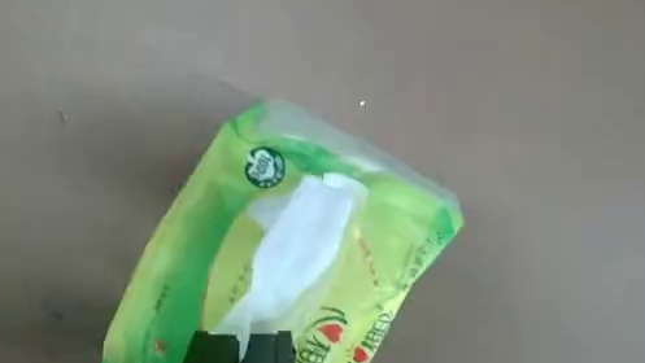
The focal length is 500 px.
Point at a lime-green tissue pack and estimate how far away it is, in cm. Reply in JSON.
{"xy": [300, 231], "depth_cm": 16.4}
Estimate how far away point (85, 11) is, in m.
0.220
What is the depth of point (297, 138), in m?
0.185
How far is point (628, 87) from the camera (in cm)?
24.3
